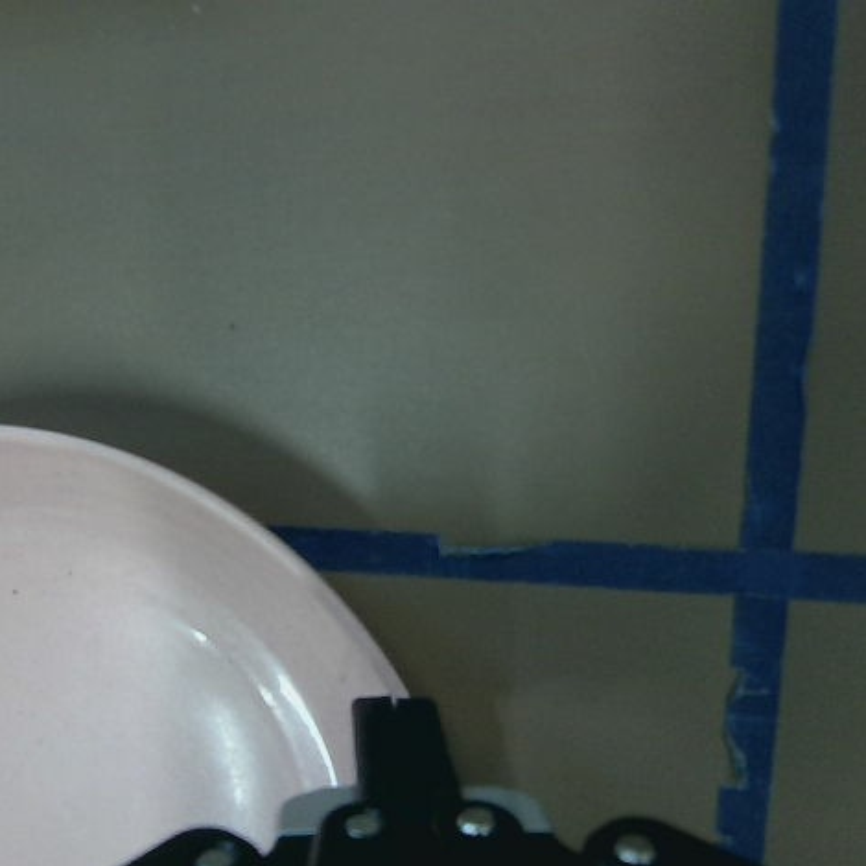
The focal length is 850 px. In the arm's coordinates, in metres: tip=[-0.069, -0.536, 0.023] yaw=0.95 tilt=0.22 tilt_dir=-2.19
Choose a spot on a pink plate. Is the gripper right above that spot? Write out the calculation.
Pink plate: at (10, 680)
Spot straight below the gripper: (414, 686)
Error right in the picture ≈ -0.097 m
Error up in the picture ≈ -0.003 m
Picture right, in the arm's axes = (cos(yaw), sin(yaw)) = (cos(0.95), sin(0.95)) = (0.582, 0.813)
Picture up, in the arm's axes = (-sin(yaw), cos(yaw)) = (-0.813, 0.582)
Move = error right * picture right + error up * picture up = -0.097 * (0.582, 0.813) + (-0.003) * (-0.813, 0.582) = (-0.054, -0.081) m
Target = tip + move = (-0.069, -0.536) + (-0.054, -0.081) = (-0.123, -0.617) m
Distance to move = sqrt((-0.054)^2 + (-0.081)^2) = 0.097 m
Lined up (within 0.02 m)? 0.097 >= 0.02, so no
